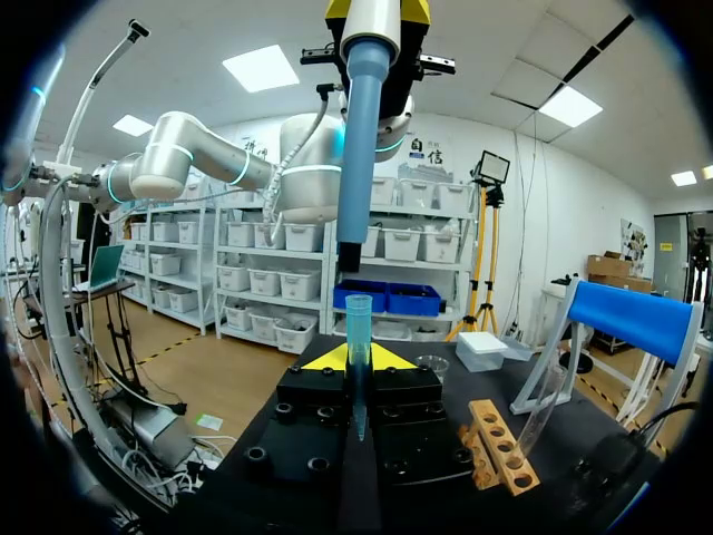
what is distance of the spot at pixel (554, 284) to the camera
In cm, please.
176.6 cm

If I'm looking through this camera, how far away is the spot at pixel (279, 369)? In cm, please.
168.7 cm

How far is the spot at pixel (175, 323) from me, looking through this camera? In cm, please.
209.6 cm

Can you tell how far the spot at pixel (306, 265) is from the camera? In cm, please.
239.8 cm

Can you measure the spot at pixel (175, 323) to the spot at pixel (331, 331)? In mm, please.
1995 mm

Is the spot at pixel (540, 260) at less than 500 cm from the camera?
yes

